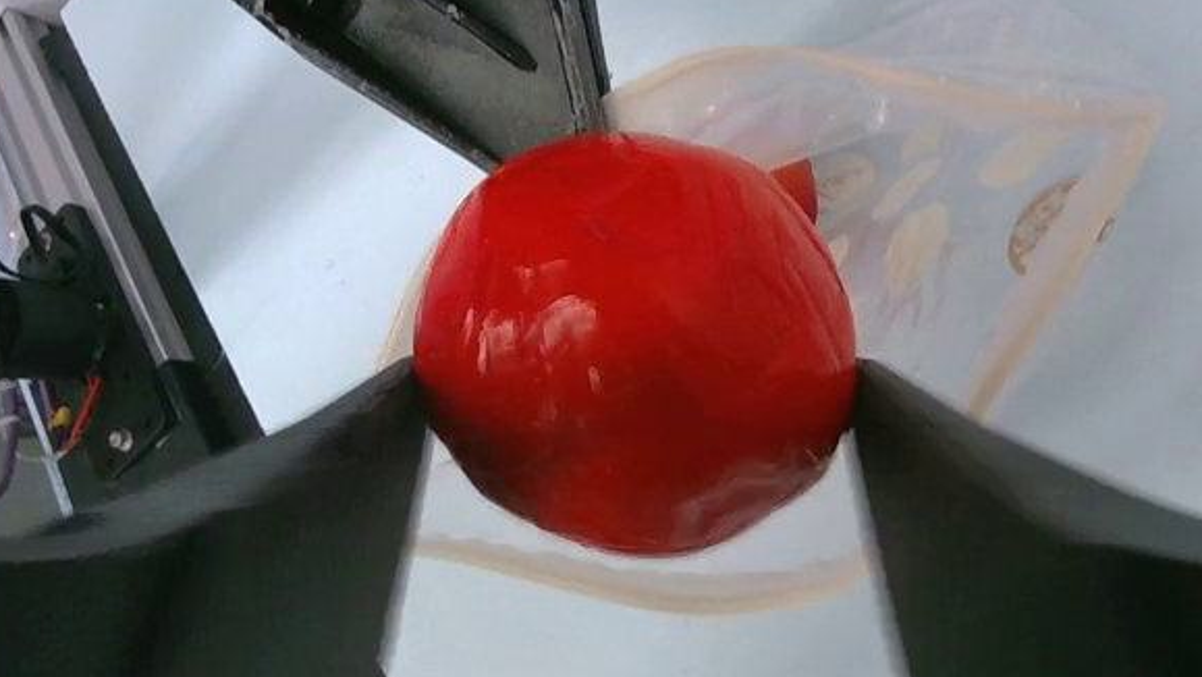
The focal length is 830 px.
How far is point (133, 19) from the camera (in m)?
0.61
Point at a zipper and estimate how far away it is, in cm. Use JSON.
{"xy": [659, 582], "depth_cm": 38.9}
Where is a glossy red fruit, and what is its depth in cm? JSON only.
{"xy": [638, 300], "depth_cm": 11.3}
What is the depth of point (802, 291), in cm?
12.6
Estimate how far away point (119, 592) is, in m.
0.06
